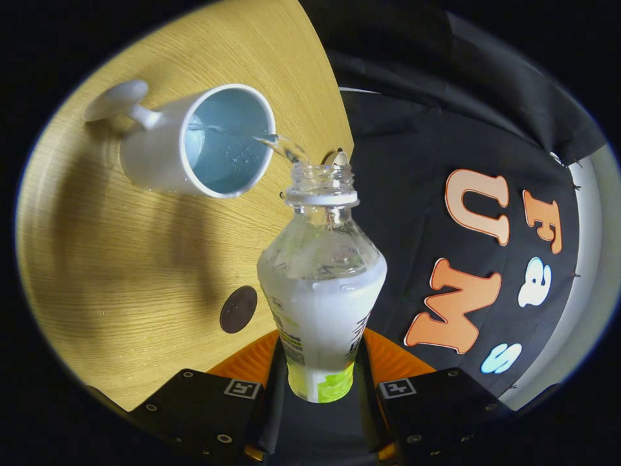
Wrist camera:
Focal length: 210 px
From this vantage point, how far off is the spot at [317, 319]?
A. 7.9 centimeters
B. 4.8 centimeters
A
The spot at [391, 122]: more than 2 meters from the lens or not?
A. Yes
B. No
B
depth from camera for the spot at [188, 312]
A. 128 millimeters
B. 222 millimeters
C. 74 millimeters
B
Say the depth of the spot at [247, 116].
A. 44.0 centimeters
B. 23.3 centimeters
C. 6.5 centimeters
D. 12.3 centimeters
D
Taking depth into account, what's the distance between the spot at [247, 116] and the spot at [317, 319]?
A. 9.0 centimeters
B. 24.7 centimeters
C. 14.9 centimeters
C
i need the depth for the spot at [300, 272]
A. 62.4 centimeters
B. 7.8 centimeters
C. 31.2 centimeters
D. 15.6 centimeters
B
